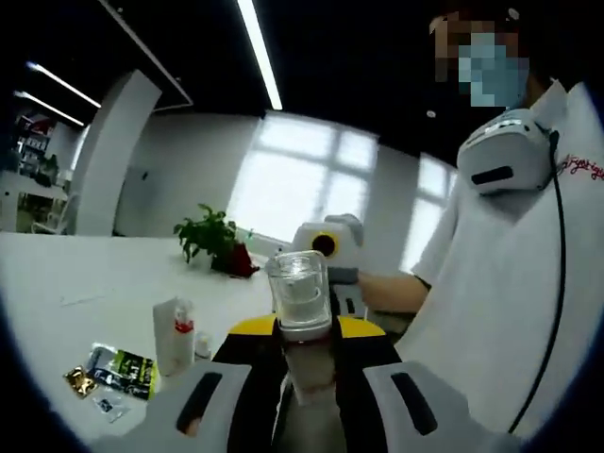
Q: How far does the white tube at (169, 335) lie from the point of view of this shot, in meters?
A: 0.237 meters, roughly.
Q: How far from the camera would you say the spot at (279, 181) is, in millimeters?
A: It's roughly 2637 millimeters from the lens.
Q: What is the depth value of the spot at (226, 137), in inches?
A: It's about 104.8 inches away.
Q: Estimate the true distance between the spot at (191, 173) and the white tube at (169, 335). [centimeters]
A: Approximately 297.0 centimeters.
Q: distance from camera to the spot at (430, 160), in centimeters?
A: I'd say 256.9 centimeters.
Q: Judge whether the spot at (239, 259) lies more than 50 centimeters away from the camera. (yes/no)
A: Yes
